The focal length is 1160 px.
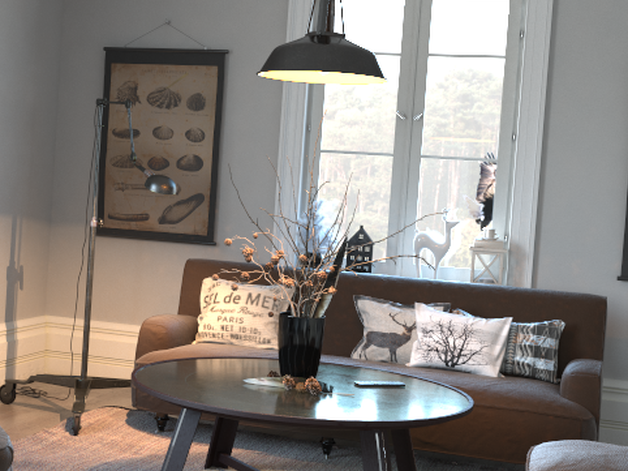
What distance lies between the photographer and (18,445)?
195 inches

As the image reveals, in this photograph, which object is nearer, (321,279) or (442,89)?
(321,279)

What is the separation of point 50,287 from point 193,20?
6.07 feet

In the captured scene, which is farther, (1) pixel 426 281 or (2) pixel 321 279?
(1) pixel 426 281

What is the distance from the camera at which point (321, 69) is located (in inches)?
164

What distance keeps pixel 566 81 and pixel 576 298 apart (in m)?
1.24

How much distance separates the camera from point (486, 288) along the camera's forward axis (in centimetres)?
580

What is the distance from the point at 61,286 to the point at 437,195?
2341 millimetres

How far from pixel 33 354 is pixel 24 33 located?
190 cm

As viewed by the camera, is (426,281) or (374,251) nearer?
(426,281)

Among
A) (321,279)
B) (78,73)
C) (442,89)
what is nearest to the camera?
(321,279)

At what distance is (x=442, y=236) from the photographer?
21.2 ft

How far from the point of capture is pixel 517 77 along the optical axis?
20.9 ft

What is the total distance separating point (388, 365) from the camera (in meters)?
5.45

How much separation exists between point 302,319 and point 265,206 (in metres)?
2.34

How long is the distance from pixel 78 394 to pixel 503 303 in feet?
6.96

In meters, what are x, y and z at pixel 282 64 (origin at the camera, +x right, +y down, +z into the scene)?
(-0.12, -0.62, 4.24)

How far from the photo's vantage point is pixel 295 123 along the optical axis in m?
6.59

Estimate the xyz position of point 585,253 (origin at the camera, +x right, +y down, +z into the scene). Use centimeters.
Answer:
(141, 10, 625)

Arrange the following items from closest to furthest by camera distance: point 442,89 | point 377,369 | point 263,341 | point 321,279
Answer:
point 321,279
point 377,369
point 263,341
point 442,89

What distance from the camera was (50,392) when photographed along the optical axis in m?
6.42

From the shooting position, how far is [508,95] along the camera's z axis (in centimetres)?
636

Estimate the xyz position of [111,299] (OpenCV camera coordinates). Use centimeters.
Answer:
(-123, 39, 691)
